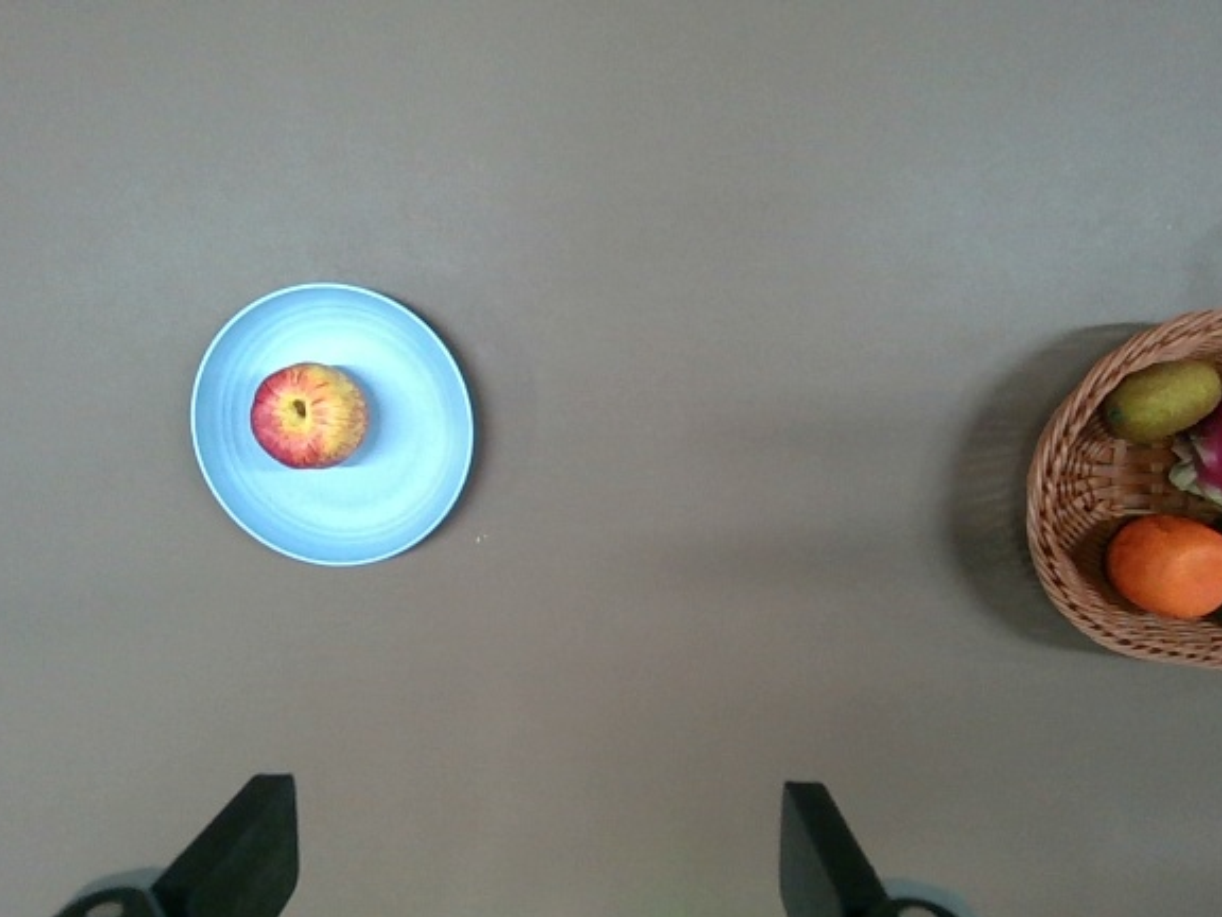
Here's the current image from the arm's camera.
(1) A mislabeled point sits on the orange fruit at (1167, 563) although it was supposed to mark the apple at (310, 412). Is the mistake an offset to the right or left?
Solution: Right
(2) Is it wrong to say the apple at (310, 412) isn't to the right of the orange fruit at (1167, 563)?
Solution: No
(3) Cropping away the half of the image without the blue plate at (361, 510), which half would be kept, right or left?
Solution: Left
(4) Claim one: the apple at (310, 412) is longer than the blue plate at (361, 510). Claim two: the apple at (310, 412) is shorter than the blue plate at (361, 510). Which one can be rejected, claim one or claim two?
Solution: Claim one
